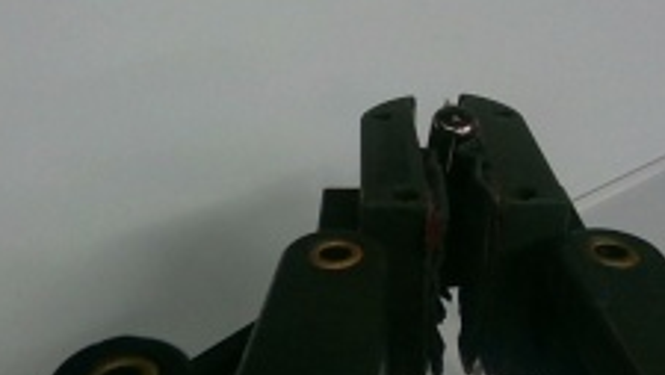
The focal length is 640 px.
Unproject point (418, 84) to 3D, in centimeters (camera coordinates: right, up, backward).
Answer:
(2.5, 3.0, -18.3)

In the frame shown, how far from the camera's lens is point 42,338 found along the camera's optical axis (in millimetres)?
130

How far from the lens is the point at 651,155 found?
0.182 meters

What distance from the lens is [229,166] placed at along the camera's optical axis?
15.7cm

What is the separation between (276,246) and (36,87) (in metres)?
0.073

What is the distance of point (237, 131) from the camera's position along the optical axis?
16.3cm

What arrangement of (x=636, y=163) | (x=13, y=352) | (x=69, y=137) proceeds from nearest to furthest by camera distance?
(x=13, y=352)
(x=69, y=137)
(x=636, y=163)

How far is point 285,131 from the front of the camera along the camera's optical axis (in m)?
0.166

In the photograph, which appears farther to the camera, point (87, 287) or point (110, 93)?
point (110, 93)

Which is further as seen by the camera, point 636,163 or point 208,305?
point 636,163

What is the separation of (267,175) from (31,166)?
0.053 meters

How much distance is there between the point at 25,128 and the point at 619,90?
0.169 meters

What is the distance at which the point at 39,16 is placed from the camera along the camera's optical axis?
0.572 ft

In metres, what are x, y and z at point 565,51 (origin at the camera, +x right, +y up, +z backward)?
(0.076, 0.044, -0.202)

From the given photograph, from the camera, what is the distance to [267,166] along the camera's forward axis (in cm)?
15.9

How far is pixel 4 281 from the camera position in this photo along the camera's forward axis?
0.134 metres

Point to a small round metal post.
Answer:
(459, 131)

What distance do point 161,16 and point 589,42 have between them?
0.137 metres
